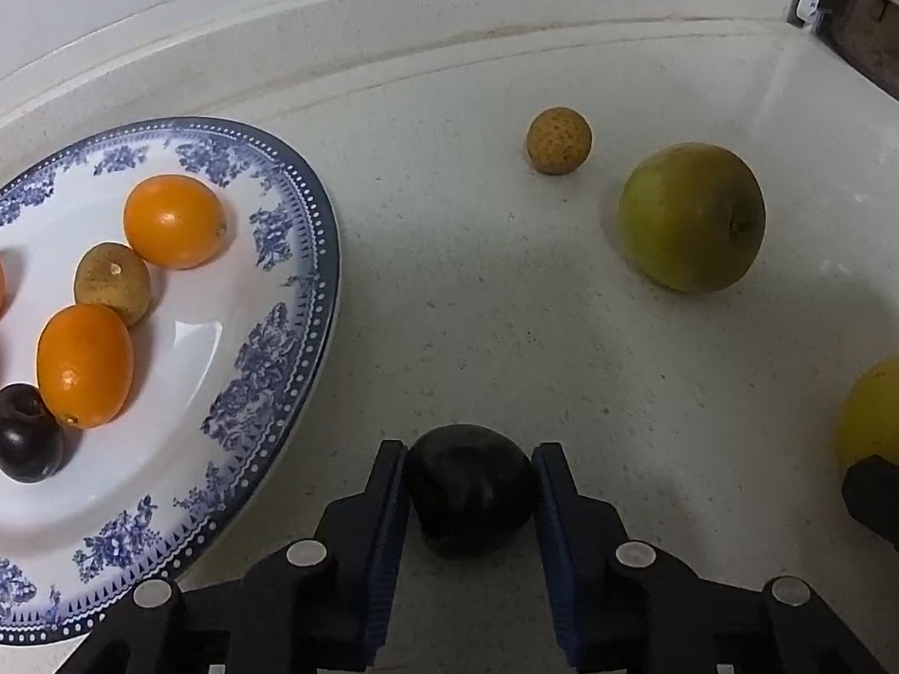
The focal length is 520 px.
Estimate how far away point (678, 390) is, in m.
0.142
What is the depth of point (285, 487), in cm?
12.0
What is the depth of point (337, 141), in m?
0.206
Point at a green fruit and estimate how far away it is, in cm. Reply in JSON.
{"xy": [689, 209], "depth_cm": 13.5}
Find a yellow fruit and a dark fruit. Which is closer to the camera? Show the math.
Yellow fruit: pixel (110, 275), depth ≈ 12.8 cm
Dark fruit: pixel (468, 481), depth ≈ 10.0 cm
Comparison: 10.0 < 12.8
Answer: dark fruit
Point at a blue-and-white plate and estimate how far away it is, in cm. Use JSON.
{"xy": [242, 305], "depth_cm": 14.4}
